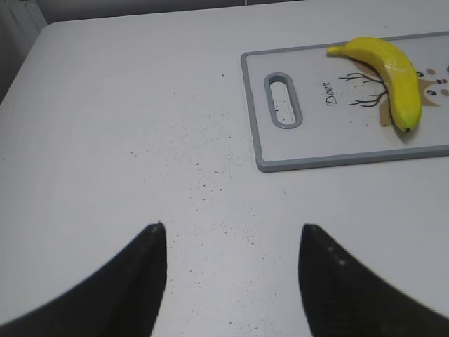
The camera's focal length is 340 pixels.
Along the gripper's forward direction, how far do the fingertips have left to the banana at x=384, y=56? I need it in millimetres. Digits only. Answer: 381
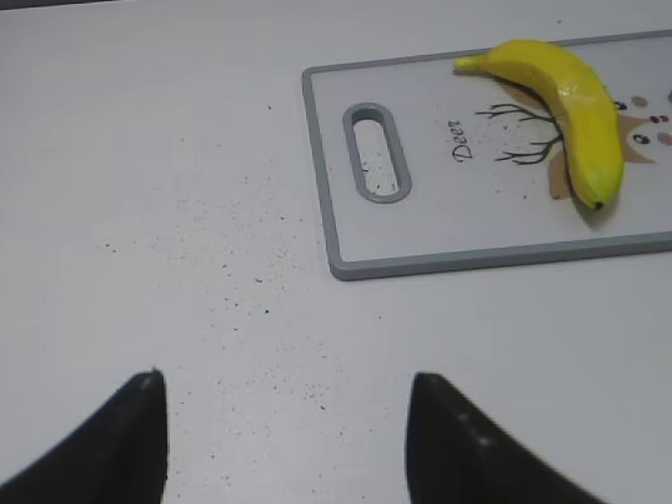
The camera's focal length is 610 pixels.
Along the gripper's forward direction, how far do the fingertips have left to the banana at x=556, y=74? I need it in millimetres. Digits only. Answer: 381
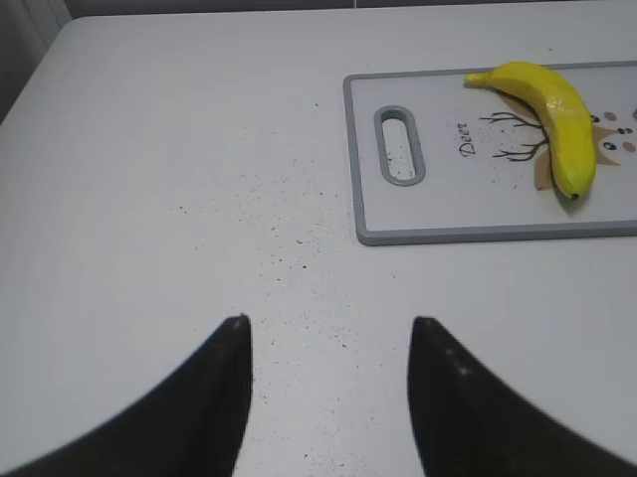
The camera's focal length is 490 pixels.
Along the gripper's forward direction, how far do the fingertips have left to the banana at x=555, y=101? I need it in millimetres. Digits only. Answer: 364
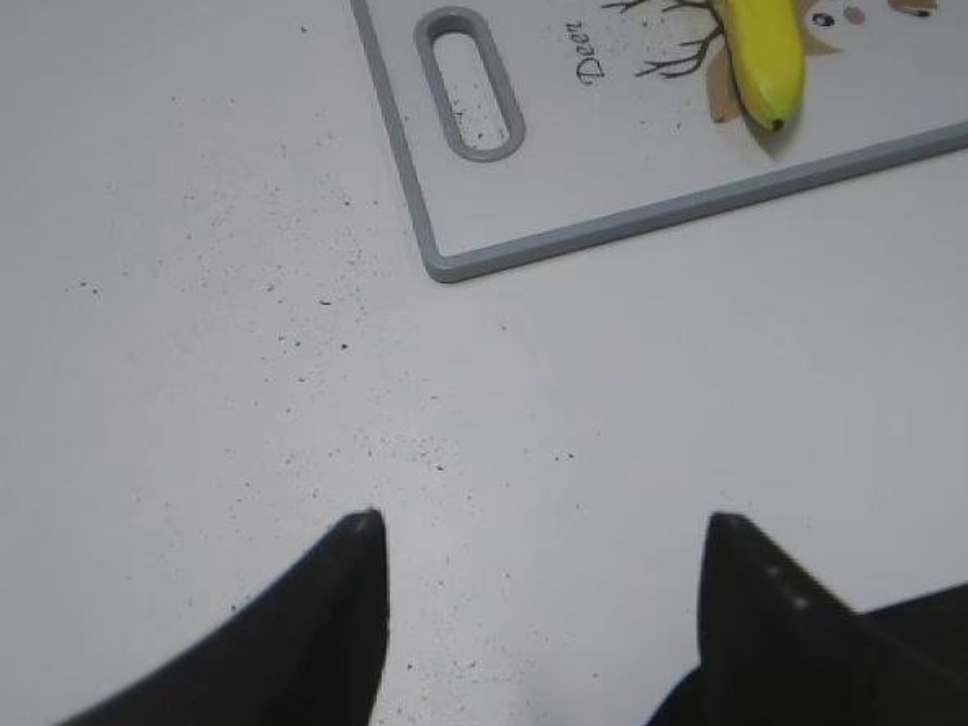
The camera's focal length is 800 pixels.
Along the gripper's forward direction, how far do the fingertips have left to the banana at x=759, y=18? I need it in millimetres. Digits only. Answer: 326
